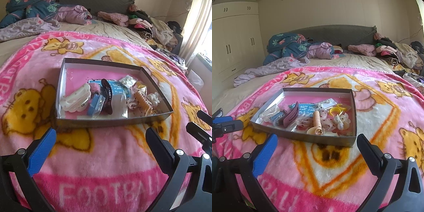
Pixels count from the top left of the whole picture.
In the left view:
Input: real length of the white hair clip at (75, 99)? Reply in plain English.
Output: 7.1 centimetres end to end.
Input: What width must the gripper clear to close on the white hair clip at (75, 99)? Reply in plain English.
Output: That'd be about 4.5 centimetres.
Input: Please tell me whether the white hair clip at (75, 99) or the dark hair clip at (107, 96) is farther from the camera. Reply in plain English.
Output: It would be the dark hair clip.
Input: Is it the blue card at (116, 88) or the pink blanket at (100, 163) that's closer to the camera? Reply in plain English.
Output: That would be the pink blanket.
